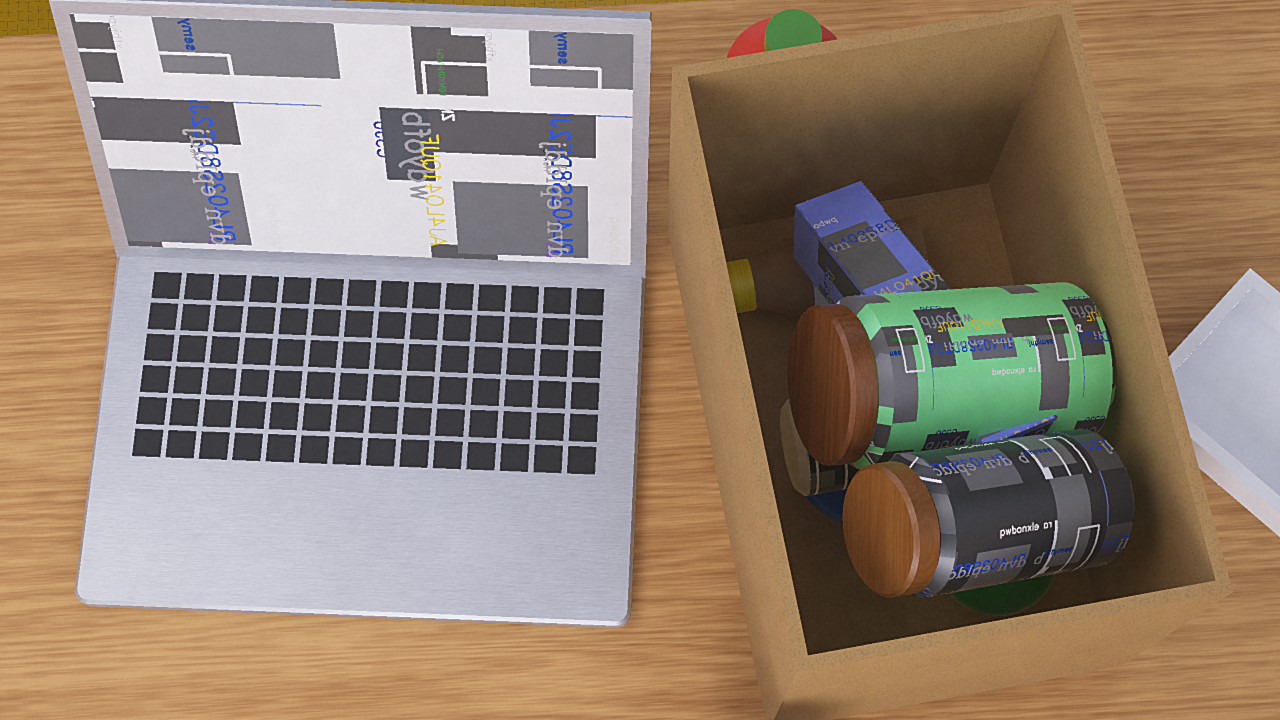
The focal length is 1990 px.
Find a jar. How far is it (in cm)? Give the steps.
Location: (946, 369)
Endpoints: (789, 391), (1112, 344)
Size in pixels = √((1112 - 789)² + (391 - 344)²) = 326 px
Actual size ≈ 16.0 cm
Depth = focal length · actual size / size in pixels = 1990 · 16.0 / 326 = 97.7 cm
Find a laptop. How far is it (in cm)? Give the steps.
Location: (366, 307)
Endpoints: (112, 301), (643, 320)
Size in pixels = √((643 - 112)² + (320 - 301)²) = 531 px
Actual size ≈ 30.9 cm
Depth = focal length · actual size / size in pixels = 1990 · 30.9 / 531 = 115.8 cm
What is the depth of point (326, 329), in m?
1.15
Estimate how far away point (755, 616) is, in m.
1.04
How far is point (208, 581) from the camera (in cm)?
110.5
